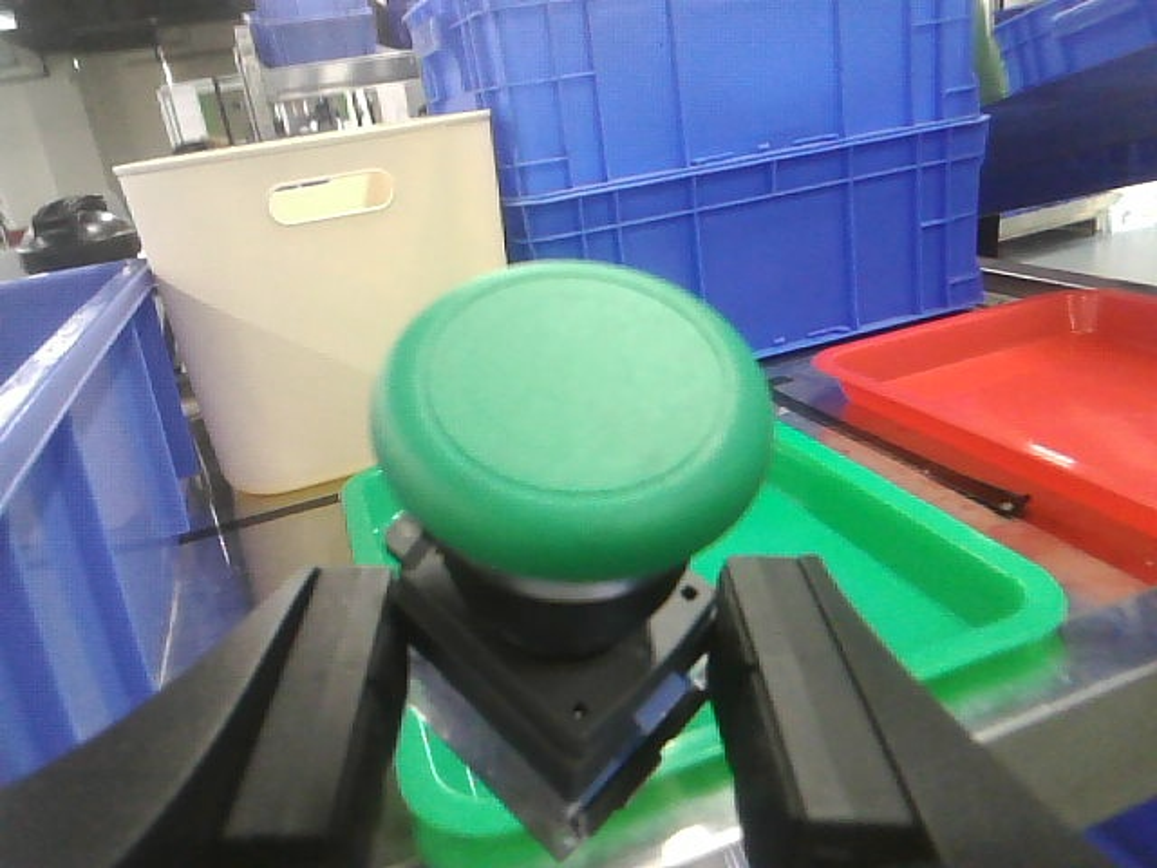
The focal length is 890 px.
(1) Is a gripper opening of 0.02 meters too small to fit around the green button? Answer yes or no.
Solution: yes
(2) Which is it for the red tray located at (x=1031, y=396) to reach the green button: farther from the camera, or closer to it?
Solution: closer
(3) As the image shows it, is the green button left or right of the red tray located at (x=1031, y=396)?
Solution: left
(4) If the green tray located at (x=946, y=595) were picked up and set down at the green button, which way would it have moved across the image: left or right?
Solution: left
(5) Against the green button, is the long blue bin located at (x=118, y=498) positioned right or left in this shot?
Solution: left
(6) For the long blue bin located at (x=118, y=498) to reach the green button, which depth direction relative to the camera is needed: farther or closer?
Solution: closer
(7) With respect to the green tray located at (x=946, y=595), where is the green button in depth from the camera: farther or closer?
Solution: closer
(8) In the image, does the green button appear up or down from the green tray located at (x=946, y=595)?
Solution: up
